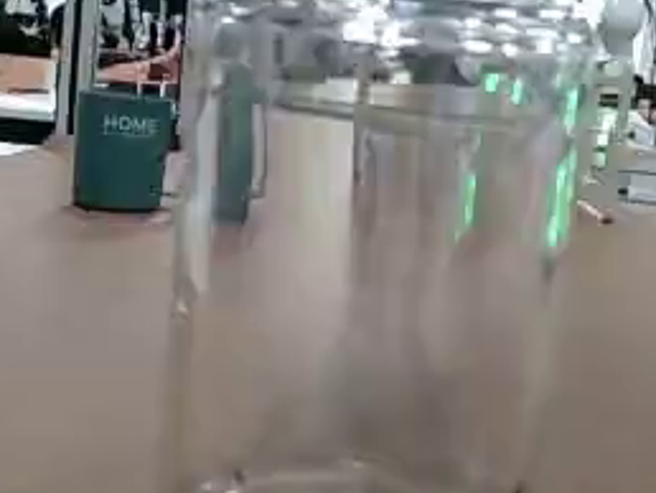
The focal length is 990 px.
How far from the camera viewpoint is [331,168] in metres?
0.13

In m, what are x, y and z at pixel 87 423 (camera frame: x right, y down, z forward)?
(-0.088, 0.064, 0.368)

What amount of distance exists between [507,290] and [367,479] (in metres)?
0.03

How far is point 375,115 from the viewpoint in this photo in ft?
0.41

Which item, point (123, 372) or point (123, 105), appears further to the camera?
point (123, 105)

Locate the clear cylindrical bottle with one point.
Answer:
(367, 263)

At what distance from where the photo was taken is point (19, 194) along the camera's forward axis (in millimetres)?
889

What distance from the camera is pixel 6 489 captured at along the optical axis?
31.0 centimetres

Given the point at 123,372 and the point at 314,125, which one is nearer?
the point at 314,125

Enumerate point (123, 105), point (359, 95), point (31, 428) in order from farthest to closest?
point (123, 105)
point (31, 428)
point (359, 95)

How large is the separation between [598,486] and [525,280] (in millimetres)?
240

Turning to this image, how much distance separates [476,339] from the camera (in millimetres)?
137

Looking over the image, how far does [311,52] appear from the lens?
0.410ft

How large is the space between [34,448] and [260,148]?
245mm

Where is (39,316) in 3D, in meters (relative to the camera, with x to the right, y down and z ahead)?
(-0.146, 0.035, 0.506)

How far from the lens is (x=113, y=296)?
0.56 meters

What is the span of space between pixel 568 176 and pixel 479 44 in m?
0.02

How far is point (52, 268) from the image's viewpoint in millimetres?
614
